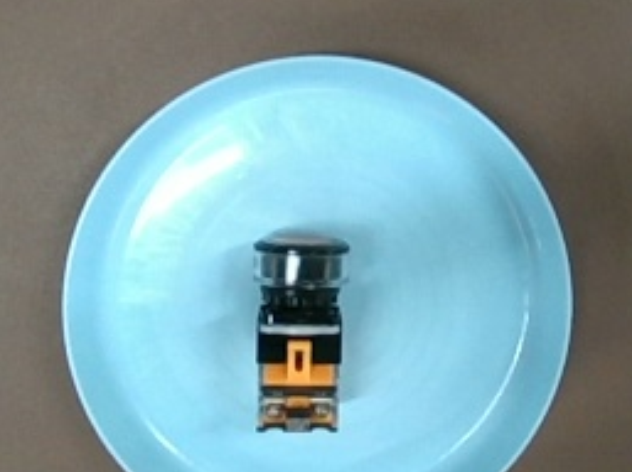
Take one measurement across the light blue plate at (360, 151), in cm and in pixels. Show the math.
Actual size ≈ 18.4 cm
Edges: (65, 304), (569, 304)
Size in pixels = 569 - 65 = 504 px
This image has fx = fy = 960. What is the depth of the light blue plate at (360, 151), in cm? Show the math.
Distance from the camera = focal length * actual size / size in pixels = 960 * 18.4 / 504 = 35.0 cm
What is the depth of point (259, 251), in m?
0.334
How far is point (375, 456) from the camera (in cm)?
37.2
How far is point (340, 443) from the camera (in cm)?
37.1
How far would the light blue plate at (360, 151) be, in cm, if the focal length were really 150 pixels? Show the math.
Distance from the camera = focal length * actual size / size in pixels = 150 * 18.4 / 504 = 5.5 cm
